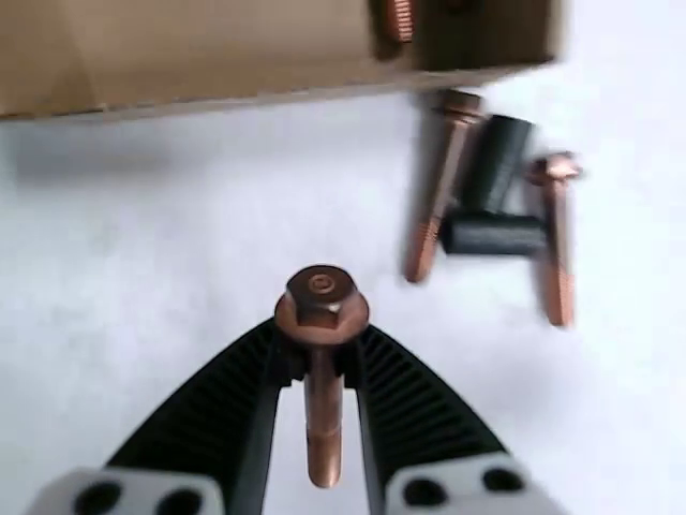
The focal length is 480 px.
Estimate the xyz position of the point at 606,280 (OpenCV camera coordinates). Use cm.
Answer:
(11.0, 0.9, 20.4)

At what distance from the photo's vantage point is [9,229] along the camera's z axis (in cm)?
18.8

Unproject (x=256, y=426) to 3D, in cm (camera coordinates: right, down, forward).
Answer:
(-1.7, 3.2, 9.3)

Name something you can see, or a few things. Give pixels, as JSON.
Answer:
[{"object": "bolt", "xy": [322, 420]}]

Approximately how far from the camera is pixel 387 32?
0.17 metres

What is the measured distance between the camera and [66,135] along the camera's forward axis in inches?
7.09

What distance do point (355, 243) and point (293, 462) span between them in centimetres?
10.6

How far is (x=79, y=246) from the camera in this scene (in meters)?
0.19

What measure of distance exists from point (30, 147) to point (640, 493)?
306 mm

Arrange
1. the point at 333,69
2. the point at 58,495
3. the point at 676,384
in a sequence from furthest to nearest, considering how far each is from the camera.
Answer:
1. the point at 676,384
2. the point at 333,69
3. the point at 58,495

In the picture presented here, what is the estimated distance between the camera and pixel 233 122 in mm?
181

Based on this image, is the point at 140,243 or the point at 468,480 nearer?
the point at 468,480

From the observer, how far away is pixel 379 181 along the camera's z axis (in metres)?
0.19

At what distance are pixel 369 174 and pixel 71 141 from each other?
0.11m

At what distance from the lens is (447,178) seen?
7.04 inches

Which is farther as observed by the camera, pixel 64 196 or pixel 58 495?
pixel 64 196

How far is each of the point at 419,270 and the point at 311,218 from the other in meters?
0.05

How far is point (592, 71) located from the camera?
18.2cm
